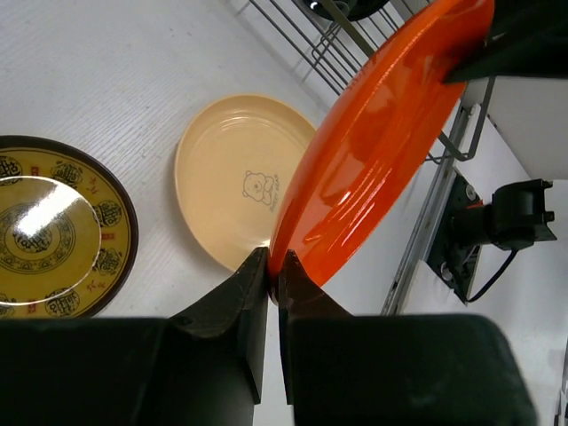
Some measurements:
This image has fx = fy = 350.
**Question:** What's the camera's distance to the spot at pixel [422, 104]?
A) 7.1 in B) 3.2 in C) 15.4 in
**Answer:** A

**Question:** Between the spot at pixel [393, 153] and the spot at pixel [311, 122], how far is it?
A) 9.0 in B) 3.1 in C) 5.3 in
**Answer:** A

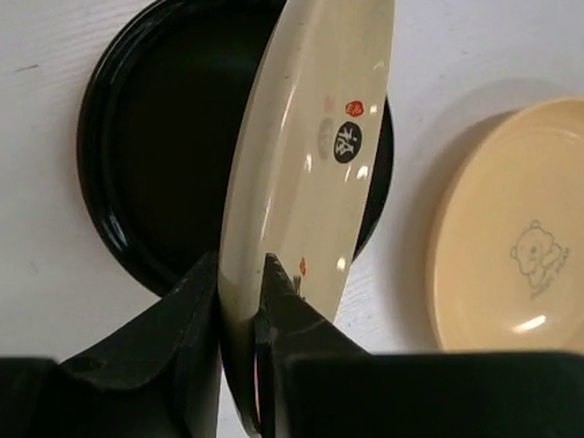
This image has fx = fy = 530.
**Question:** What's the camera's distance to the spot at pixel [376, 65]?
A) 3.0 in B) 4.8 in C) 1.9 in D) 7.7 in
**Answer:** D

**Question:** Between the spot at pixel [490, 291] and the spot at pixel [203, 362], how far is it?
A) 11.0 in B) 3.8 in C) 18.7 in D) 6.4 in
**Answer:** A

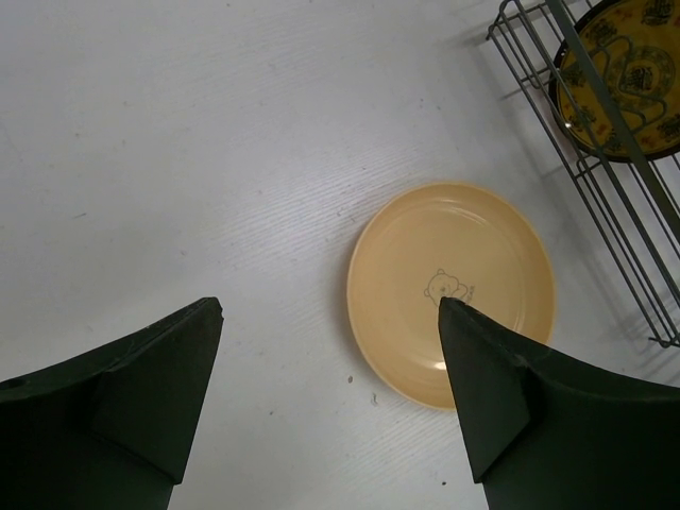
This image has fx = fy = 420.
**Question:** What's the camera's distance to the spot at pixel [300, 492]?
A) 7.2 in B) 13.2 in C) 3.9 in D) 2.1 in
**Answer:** B

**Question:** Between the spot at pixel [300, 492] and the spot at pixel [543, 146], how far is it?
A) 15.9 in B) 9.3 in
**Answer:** A

